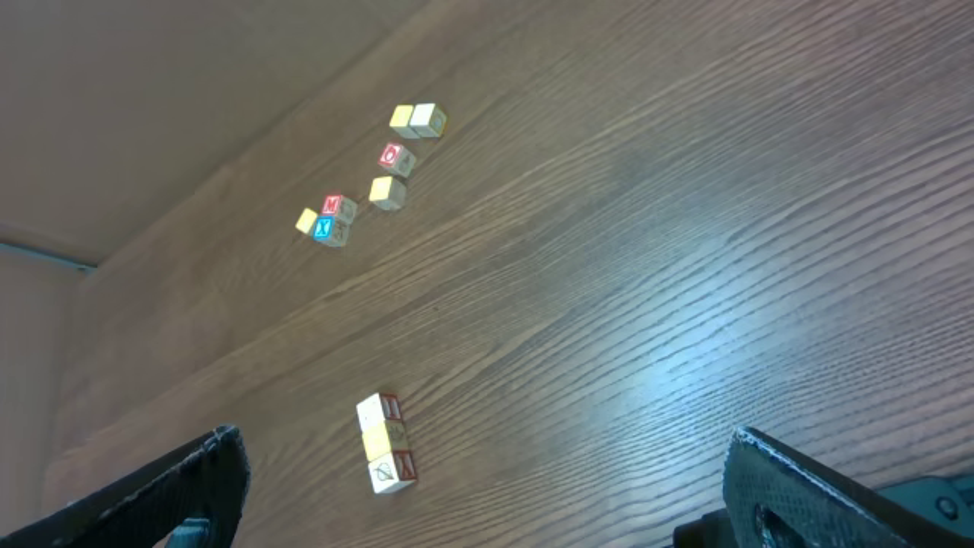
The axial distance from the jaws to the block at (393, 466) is 274 millimeters.
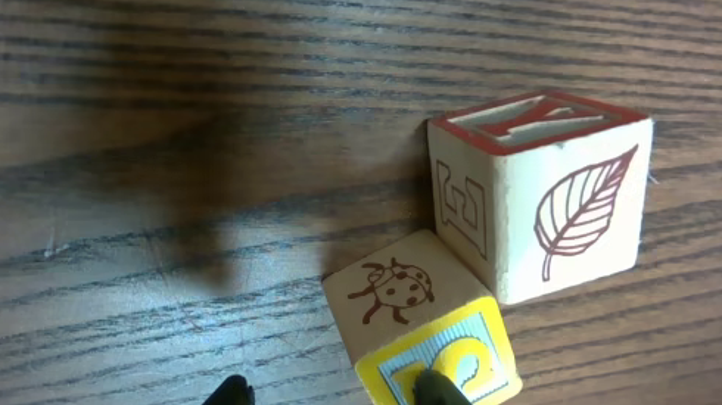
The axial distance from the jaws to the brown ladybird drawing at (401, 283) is 16 millimeters.
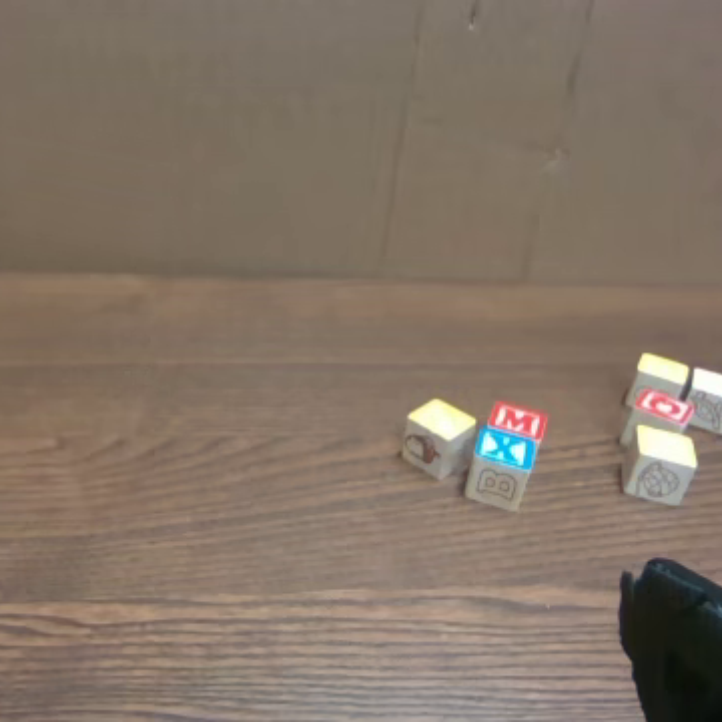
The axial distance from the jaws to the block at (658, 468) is 229 millimeters.
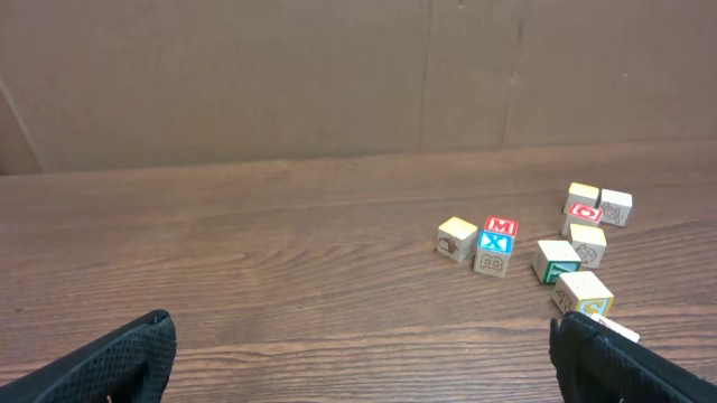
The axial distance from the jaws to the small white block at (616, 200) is 305 millimeters.
